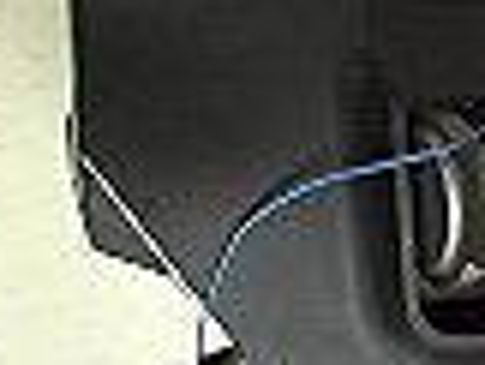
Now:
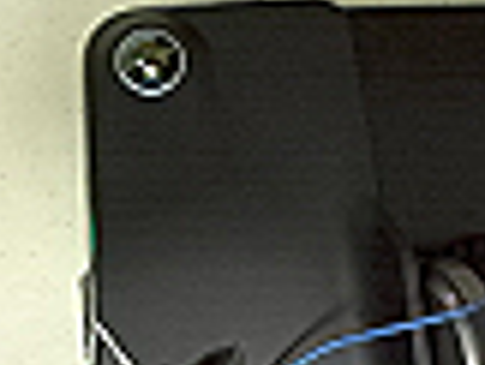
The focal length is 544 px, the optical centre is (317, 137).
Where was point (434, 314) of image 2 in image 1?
[417, 152]
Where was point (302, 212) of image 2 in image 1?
[291, 57]
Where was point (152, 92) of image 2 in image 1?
out of view
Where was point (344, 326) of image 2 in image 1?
[327, 165]
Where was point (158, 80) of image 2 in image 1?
out of view
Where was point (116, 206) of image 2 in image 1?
[99, 39]
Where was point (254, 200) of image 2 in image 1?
[242, 42]
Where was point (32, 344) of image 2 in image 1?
[21, 204]
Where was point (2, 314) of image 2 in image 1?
out of view
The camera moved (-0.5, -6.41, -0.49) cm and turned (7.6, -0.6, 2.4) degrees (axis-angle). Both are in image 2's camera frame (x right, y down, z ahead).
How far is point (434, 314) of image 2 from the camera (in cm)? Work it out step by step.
Same point in image 1: (417, 152)
Lens distortion: small
With the camera's turn undone = (417, 152) rotated by (-7.6, 0.6, -2.4) degrees = (426, 221)
Shift in y = 221 - 314 = -93 px
Pixels from centre = 221 - 137 = 84 px
Depth = (focal length × move down - pixels from centre × move ahead) / shift = (544 × (-6.41) - 84 × (-0.49)) / (-93) = (-3487.04 - (-41.16)) / (-93) = -3445.88 / (-93) = 37.1 cm
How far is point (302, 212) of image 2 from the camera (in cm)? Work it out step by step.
Same point in image 1: (291, 57)
Lens distortion: small
With the camera's turn undone = (291, 57) rotated by (-7.6, 0.6, -2.4) degrees = (295, 131)
Shift in y = 131 - 212 = -81 px
Pixels from centre = 131 - 137 = -6 px
Depth = (focal length × move down - pixels from centre × move ahead) / shift = (544 × (-6.41) - (-6) × (-0.49)) / (-81) = (-3487.04 - 2.94) / (-81) = -3489.98 / (-81) = 43.1 cm
